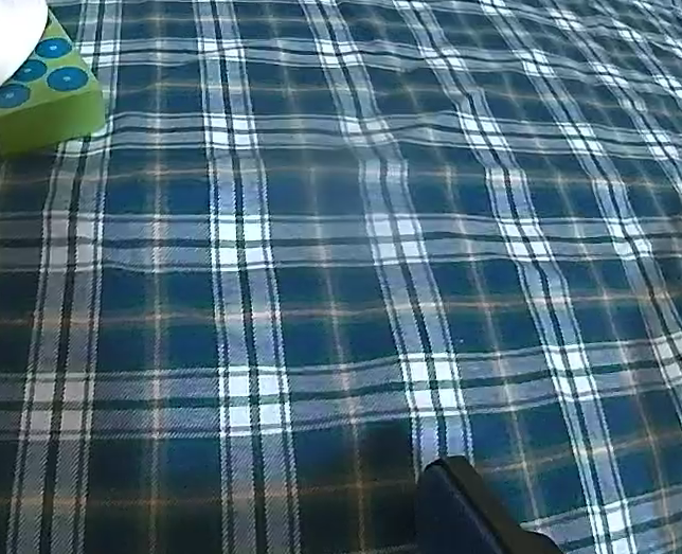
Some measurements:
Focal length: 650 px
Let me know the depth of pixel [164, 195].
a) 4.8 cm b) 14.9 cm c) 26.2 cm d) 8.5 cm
b

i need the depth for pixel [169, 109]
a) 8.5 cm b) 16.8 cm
b

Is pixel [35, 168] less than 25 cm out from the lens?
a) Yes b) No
a

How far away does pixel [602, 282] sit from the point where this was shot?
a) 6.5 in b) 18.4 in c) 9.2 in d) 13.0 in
a

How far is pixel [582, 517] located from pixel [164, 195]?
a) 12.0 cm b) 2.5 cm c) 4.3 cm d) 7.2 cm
a

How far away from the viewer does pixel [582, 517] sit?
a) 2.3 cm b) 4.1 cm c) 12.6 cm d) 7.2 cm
c

